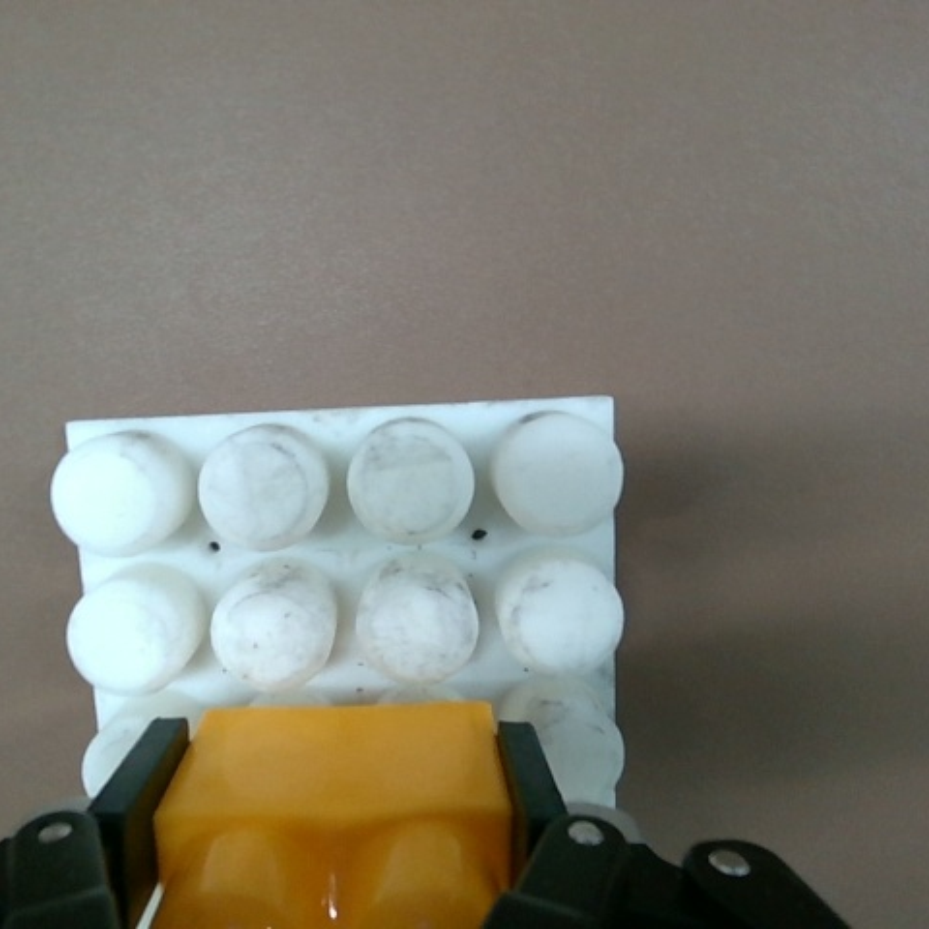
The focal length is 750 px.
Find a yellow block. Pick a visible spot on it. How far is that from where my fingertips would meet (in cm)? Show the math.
Where the fingertips would meet: pixel (342, 756), depth ≈ 16.4 cm
Yellow block: pixel (347, 817), depth ≈ 12.1 cm
Ahead = object depth − fingertip depth = 12.1 − 16.4 = -4.3 cm
Right of the fingertips ≈ 0.4 cm
Down from the fingertips ≈ -0.6 cm
Total distance = √(ahead² + right² + down²) = √((-4.3)² + 0.4² + (-0.6)²) = 4.4 cm
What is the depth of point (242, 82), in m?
0.171
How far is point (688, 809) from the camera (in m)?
0.194
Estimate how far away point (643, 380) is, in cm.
17.9
